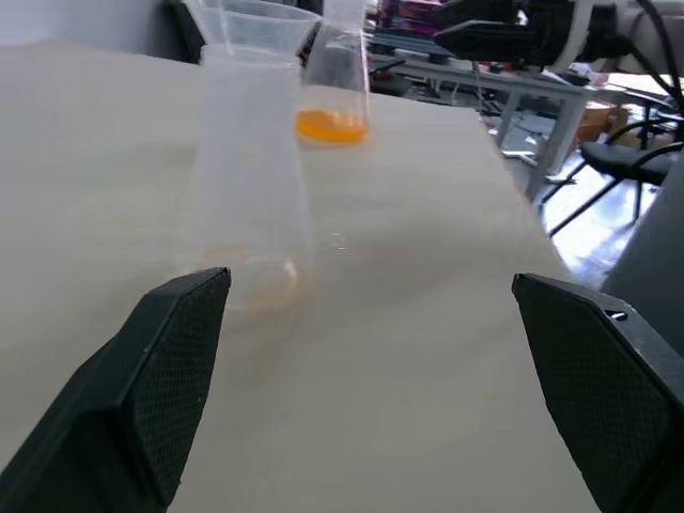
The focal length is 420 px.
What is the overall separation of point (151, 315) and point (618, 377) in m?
0.08

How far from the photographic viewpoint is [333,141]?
451mm

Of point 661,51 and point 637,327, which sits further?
point 661,51

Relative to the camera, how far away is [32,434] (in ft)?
0.18

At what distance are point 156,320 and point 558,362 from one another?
7.5 centimetres

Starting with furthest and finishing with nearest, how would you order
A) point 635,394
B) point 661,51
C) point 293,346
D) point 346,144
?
point 346,144
point 661,51
point 293,346
point 635,394

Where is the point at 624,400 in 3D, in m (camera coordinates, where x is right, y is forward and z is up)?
(0.044, 0.064, -0.022)

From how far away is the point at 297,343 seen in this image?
0.656ft

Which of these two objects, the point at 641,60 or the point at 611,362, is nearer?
the point at 611,362

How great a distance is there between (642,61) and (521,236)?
0.514ft

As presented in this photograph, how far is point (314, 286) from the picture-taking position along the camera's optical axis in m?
0.24

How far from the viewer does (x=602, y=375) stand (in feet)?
0.23

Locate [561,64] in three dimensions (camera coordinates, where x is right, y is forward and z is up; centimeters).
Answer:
(16.3, 30.9, 14.3)

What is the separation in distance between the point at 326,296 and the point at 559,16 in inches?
10.42

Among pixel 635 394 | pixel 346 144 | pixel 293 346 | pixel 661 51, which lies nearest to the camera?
pixel 635 394

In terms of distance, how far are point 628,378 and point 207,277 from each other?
0.08 m

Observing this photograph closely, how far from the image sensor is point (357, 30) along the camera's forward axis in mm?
402

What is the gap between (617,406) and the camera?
6.6 centimetres

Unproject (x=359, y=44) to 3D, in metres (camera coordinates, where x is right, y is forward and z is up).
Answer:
(0.019, 0.412, 0.210)

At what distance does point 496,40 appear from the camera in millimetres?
310

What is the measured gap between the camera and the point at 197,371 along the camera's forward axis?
0.08 metres
